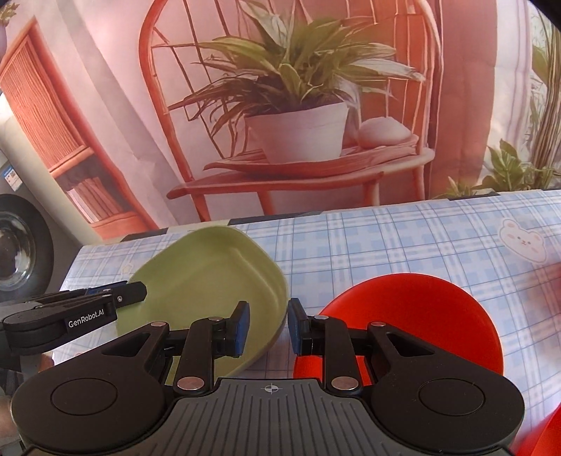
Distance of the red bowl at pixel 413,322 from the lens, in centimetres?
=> approximately 14 centimetres
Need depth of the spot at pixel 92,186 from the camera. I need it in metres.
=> approximately 0.43 metres
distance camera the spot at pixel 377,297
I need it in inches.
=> approximately 6 inches
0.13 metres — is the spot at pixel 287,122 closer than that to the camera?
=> no
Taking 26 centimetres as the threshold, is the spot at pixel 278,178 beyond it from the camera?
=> yes
